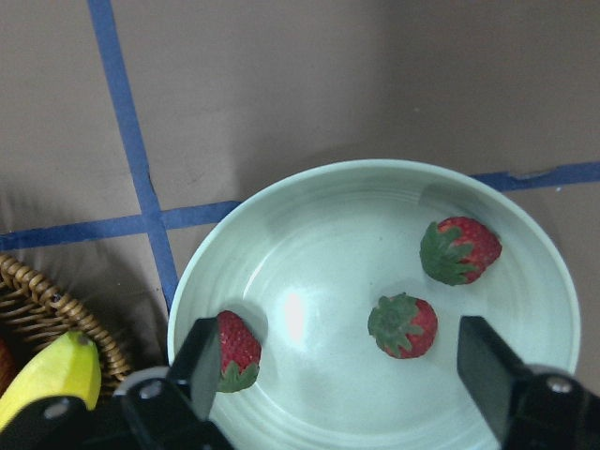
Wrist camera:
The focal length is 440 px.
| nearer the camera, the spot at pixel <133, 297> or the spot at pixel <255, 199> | The spot at pixel <255, 199>. |
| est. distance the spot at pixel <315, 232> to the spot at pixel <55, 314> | 14 centimetres. |
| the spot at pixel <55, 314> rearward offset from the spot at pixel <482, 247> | 4 centimetres. |
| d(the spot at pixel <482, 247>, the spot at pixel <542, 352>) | 7 centimetres. |
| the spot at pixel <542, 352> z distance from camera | 22 centimetres. |
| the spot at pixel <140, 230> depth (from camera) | 22 centimetres. |
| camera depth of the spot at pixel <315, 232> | 21 centimetres. |
